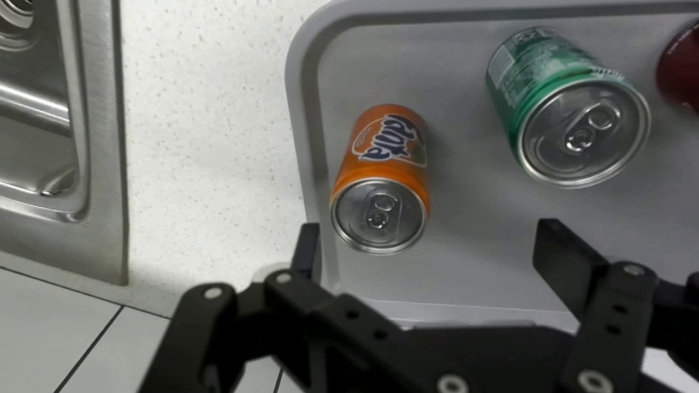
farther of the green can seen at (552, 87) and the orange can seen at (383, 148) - The orange can.
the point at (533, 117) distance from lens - 178 millimeters.
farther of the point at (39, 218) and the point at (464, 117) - The point at (39, 218).
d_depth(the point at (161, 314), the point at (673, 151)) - 196 millimeters.
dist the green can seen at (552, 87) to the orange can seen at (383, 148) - 92 millimeters.
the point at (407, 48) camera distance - 268 millimeters.
